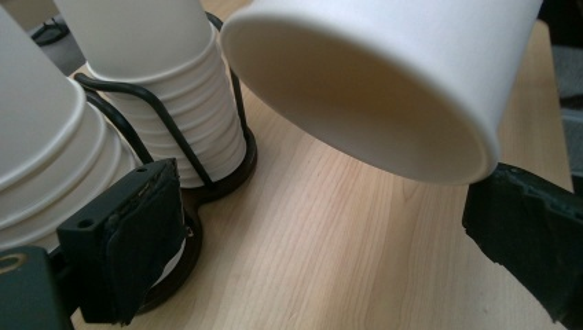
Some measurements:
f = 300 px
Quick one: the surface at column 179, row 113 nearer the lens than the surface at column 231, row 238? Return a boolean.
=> True
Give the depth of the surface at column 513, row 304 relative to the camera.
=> Looks like 20.3 centimetres.
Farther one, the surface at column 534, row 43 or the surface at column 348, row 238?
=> Probably the surface at column 534, row 43.
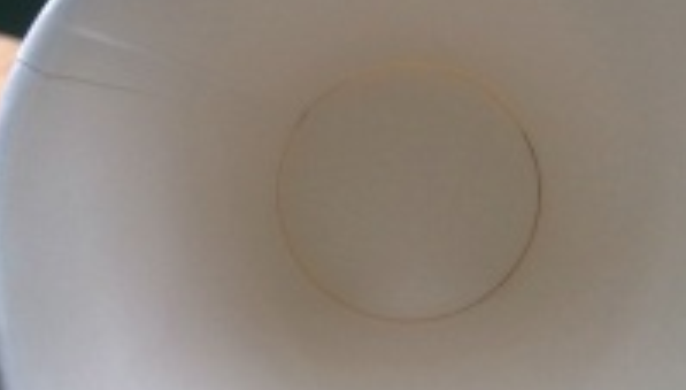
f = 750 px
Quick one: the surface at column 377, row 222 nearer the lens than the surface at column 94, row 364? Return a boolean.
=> False
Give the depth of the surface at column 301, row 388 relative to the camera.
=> Looks like 9.3 centimetres.
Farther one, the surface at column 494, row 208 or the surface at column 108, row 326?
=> Probably the surface at column 494, row 208.
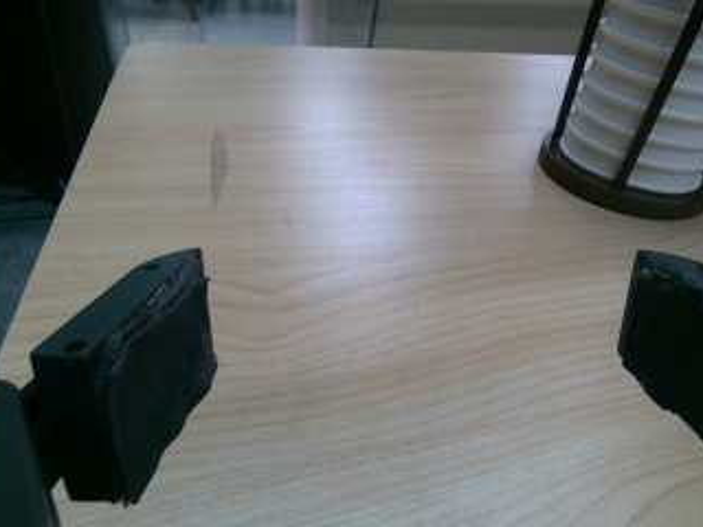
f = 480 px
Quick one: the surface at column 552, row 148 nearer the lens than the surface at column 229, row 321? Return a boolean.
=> False
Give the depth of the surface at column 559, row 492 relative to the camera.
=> Looks like 14.3 centimetres.
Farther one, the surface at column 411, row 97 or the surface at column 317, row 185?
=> Probably the surface at column 411, row 97.
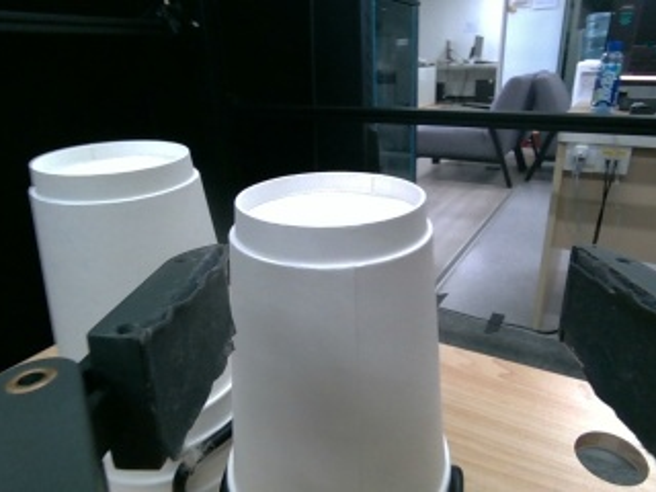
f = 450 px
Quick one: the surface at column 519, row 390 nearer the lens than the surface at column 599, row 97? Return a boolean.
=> True
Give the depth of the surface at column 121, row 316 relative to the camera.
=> Looks like 7.0 centimetres.
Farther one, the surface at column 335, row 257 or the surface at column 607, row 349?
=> Probably the surface at column 335, row 257.
